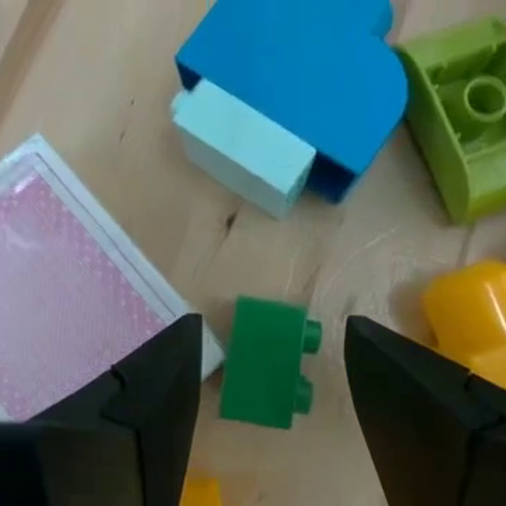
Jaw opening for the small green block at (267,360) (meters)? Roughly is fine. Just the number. 0.02
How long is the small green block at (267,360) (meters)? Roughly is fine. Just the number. 0.03
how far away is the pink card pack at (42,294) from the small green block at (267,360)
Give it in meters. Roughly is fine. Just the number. 0.07
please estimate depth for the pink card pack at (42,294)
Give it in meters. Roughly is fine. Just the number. 0.13
